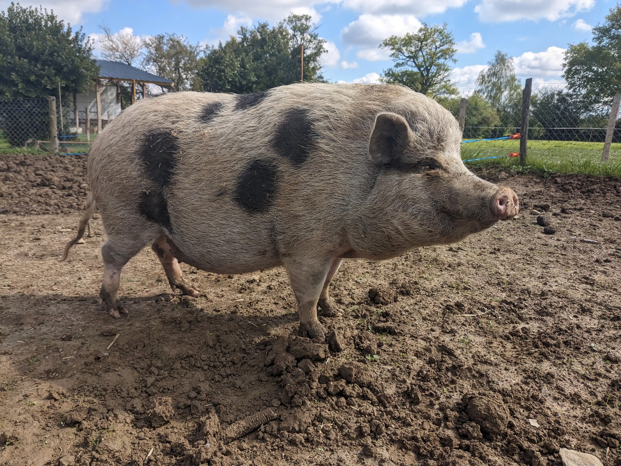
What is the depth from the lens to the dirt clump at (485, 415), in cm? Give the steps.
Edges: (466, 412), (509, 412)
True span across the line of sight ≈ 7.6 cm
Span in the image = 509 - 466 = 43 px
Focal length ≈ 480 px
Depth = focal length × true span / span in the image = 480 × 7.6 / 43 = 84.8 cm
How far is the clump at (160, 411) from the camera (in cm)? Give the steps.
Edges: (159, 396), (159, 426)
True span across the line of sight ≈ 5.4 cm
Span in the image = 426 - 396 = 30 px
Depth = focal length × true span / span in the image = 480 × 5.4 / 30 = 86.4 cm
